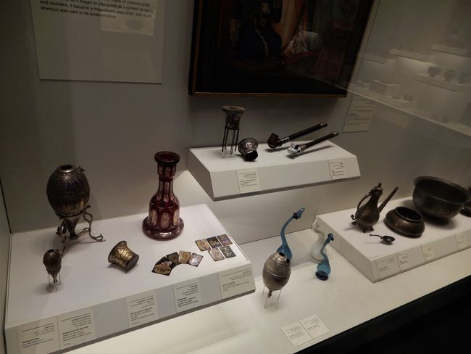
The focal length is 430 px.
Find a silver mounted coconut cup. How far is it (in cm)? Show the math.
Pixel: (68, 195)
Opposite edges: (66, 165), (72, 238)
Size in the image = √((72 - 66)² + (238 - 165)²) = 73 px
Actual size ≈ 19.5 cm
Depth = focal length · actual size / size in the image = 430 · 19.5 / 73 = 114.9 cm
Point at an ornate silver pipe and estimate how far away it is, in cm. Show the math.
Pixel: (286, 139)
Opposite edges: (268, 143), (326, 124)
Size in the image = √((326 - 268)² + (143 - 124)²) = 61 px
Actual size ≈ 20.9 cm
Depth = focal length · actual size / size in the image = 430 · 20.9 / 61 = 147.3 cm
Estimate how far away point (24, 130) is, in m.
1.16
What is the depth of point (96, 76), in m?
1.17
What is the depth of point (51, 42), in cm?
109.0
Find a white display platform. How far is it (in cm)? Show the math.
Pixel: (269, 169)
Opposite edges: (191, 173), (356, 163)
Size in the image = √((356 - 191)² + (173 - 163)²) = 165 px
Actual size ≈ 53.4 cm
Depth = focal length · actual size / size in the image = 430 · 53.4 / 165 = 139.2 cm
